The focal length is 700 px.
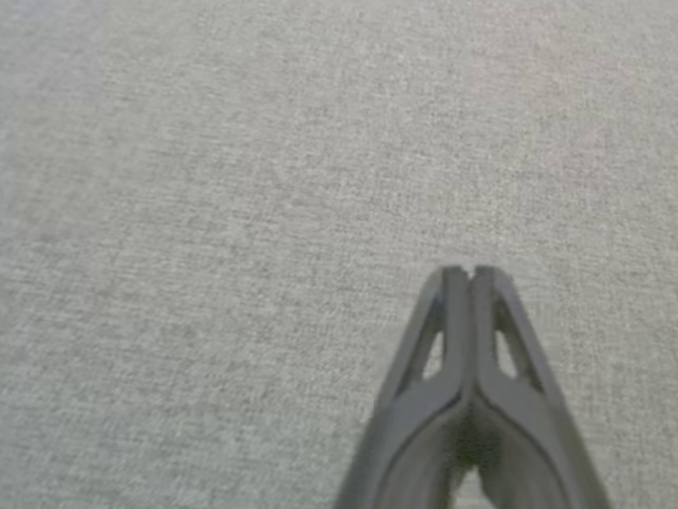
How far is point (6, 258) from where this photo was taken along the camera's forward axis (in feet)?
0.565

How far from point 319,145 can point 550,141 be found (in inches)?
2.87

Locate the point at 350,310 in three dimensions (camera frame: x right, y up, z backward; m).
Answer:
(0.003, -0.013, -0.165)

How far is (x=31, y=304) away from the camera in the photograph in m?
0.164

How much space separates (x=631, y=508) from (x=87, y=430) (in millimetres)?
110

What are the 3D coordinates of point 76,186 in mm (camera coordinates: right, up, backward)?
(-65, 17, -188)

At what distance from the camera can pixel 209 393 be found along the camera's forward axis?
151mm

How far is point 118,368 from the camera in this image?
0.505 feet

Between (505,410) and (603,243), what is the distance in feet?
0.402

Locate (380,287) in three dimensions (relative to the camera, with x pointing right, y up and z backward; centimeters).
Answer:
(1.0, -0.8, -17.0)

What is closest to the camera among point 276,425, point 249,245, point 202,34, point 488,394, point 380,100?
point 488,394

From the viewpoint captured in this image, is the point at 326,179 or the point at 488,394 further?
the point at 326,179

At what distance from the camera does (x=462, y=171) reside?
0.656 ft

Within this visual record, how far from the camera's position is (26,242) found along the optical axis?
0.175m

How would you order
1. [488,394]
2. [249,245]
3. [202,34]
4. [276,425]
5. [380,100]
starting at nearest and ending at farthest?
[488,394] → [276,425] → [249,245] → [380,100] → [202,34]

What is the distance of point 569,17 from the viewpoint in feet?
0.922

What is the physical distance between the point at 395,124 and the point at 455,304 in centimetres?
12.9

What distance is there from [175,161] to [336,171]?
0.140 feet

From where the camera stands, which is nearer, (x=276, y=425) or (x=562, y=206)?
(x=276, y=425)

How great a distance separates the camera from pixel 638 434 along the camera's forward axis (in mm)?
146

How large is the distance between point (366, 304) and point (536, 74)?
0.413ft

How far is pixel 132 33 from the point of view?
0.243m

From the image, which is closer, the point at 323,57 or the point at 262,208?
the point at 262,208
